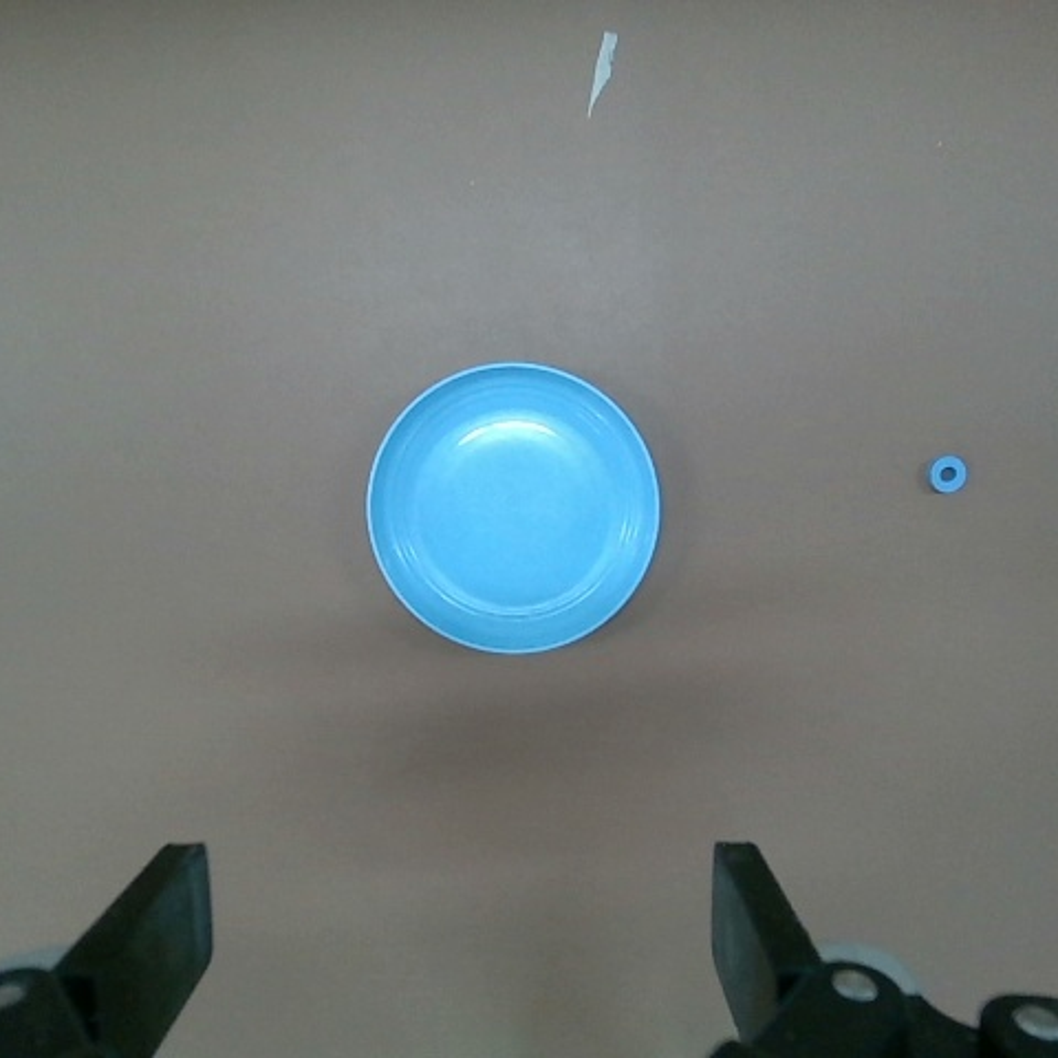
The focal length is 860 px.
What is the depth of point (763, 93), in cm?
55.7
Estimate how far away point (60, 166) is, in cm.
57.0
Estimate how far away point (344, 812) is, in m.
0.630
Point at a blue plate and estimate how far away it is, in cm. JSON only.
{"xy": [514, 486], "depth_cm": 58.9}
